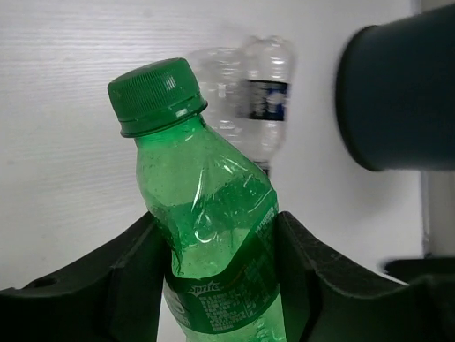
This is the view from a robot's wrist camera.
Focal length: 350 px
Can I get the width of the blue label near (266, 95) in cm? Round it.
4 centimeters
Need the farther of the blue label near (266, 95) and the green bottle from the camera.
the blue label
